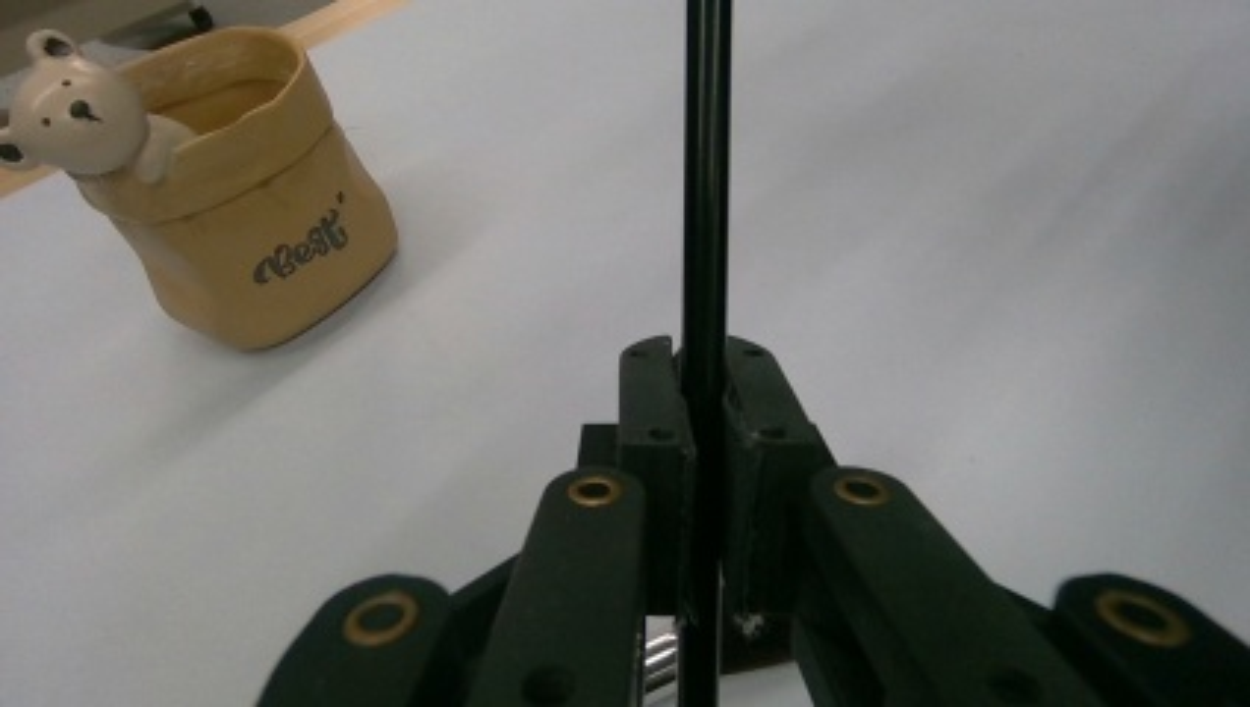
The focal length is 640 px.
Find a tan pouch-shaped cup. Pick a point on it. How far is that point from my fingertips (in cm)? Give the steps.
Where the fingertips would meet: at (684, 390), depth ≈ 11.2 cm
Tan pouch-shaped cup: at (257, 234), depth ≈ 19.6 cm
Forward = object depth − fingertip depth = 19.6 − 11.2 = 8.4 cm
Right of the fingertips ≈ -12.4 cm
Down from the fingertips ≈ -4.3 cm
Total distance = √(forward² + right² + down²) = √(8.4² + (-12.4)² + (-4.3)²) = 15.6 cm
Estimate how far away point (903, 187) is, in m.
0.244
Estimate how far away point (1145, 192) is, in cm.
22.8
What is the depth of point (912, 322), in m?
0.206
